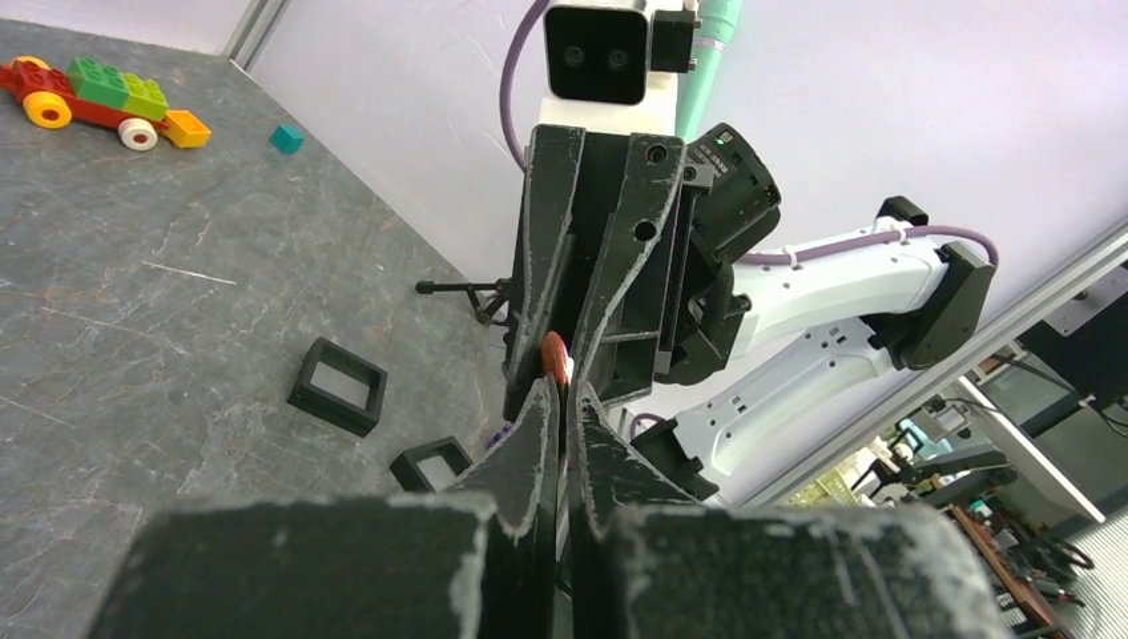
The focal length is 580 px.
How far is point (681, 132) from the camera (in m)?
0.733
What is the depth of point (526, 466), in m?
0.089
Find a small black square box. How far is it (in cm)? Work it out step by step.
Pixel: (346, 405)
Edges: (300, 367), (380, 407)
Size in pixels = √((380 - 300)² + (407 - 367)²) = 89 px
True size ≈ 7.2 cm
Depth = focal length × true size / size in pixels = 580 × 7.2 / 89 = 46.9 cm
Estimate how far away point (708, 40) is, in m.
0.696
